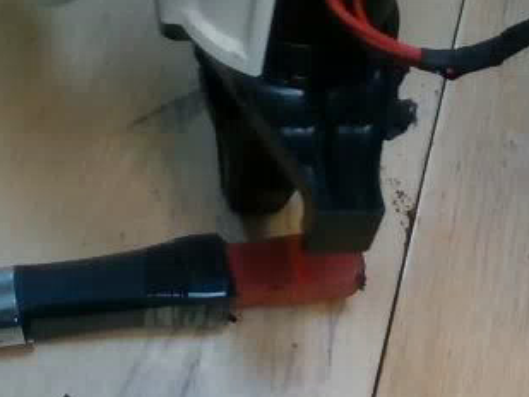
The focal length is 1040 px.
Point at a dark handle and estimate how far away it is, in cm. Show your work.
Location: (168, 284)
Edges: (18, 301), (229, 278)
Size in pixels = sqrt((229 - 18)^2 + (301 - 278)^2) = 212 px
Real size ≈ 7.0 cm
Depth = focal length * real size / size in pixels = 1040 * 7.0 / 212 = 34.3 cm
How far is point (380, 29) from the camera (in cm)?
28.8
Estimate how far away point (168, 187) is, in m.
0.393
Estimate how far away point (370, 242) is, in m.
0.298
